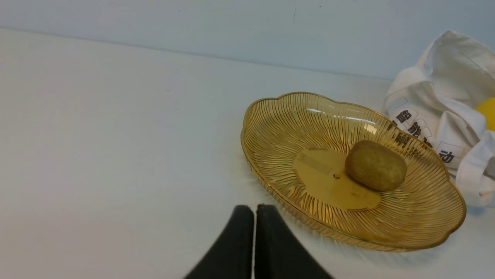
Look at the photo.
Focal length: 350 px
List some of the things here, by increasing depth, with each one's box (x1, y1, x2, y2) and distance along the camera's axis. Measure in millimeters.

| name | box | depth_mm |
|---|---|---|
| brown potato | [345, 140, 407, 191] | 393 |
| gold glass plate | [241, 92, 466, 251] | 441 |
| white cloth bag | [383, 31, 495, 207] | 468 |

